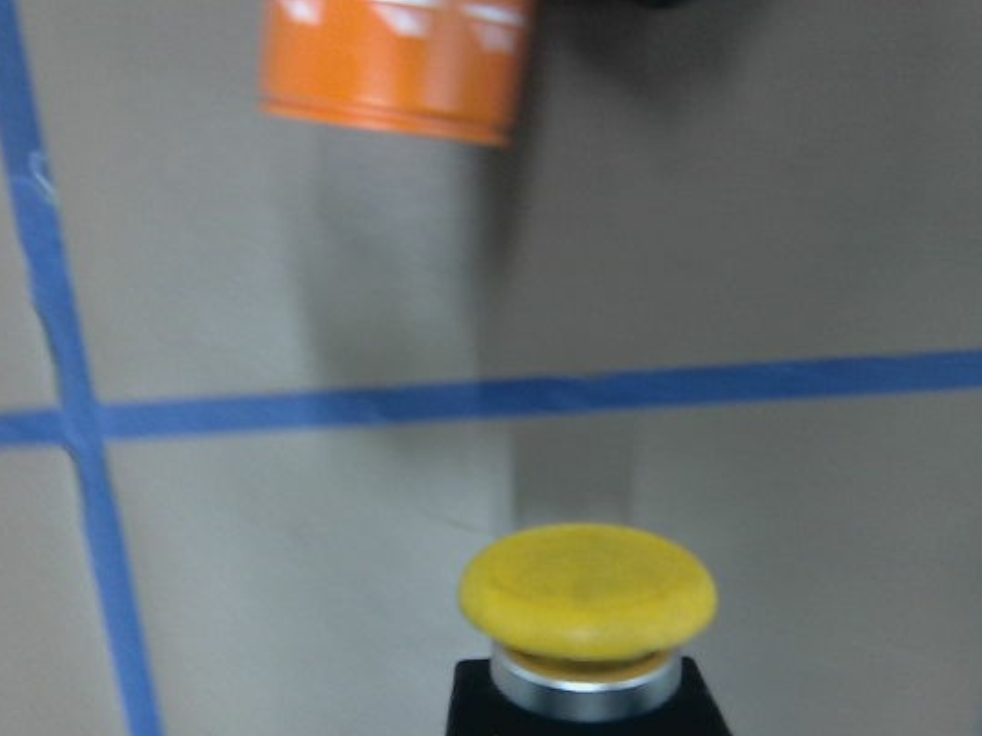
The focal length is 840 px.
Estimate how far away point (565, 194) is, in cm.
19.1
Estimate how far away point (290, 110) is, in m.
0.147
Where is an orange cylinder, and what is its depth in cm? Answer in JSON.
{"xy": [412, 50], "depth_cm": 13.8}
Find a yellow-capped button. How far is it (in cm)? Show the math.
Position in the image: (578, 591)
Edge pixels: (461, 593), (715, 593)
Apparent size = 715 - 461 = 254 px
Real size ≈ 4.3 cm
Depth = focal length * real size / apparent size = 840 * 4.3 / 254 = 14.2 cm
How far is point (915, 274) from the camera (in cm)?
19.8
